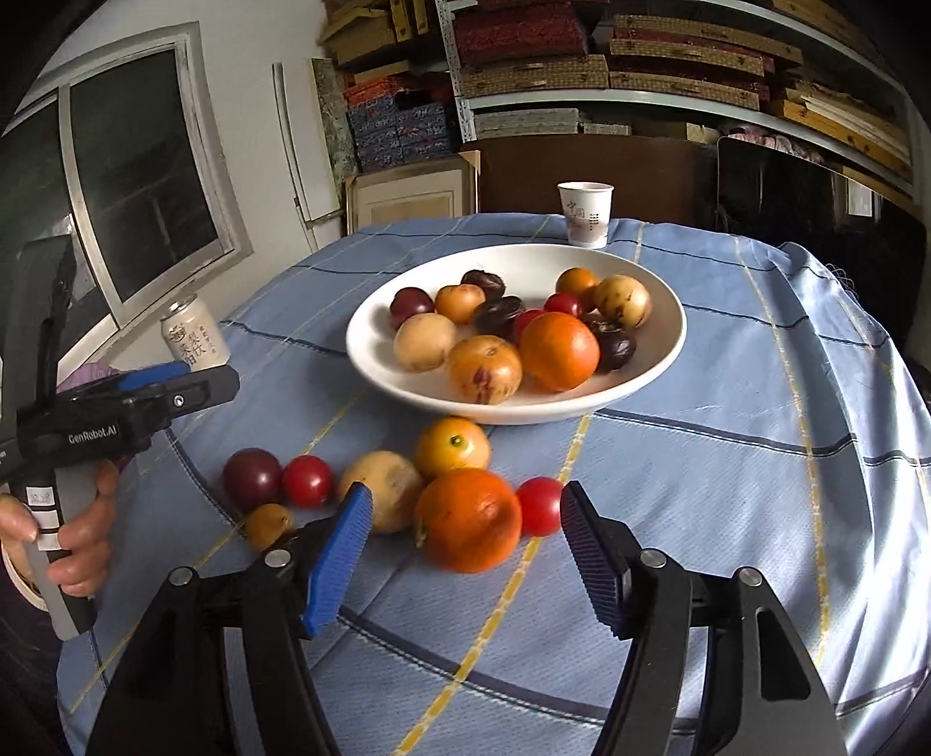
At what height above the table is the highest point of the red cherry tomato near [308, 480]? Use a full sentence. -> The top of the red cherry tomato near [308, 480] is 1.0 in above the table.
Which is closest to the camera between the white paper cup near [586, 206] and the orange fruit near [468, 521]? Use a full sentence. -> Between the white paper cup near [586, 206] and the orange fruit near [468, 521], the one that comes first in depth is the orange fruit.
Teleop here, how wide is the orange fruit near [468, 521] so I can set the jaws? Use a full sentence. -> To grasp the orange fruit near [468, 521], the gripper must open about 1.7 in.
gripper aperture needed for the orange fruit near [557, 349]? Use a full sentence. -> Side to side, the width of the orange fruit near [557, 349] is about 1.8 in.
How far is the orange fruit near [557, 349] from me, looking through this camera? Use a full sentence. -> From where the picture was taken, the orange fruit near [557, 349] is about 7.4 in away.
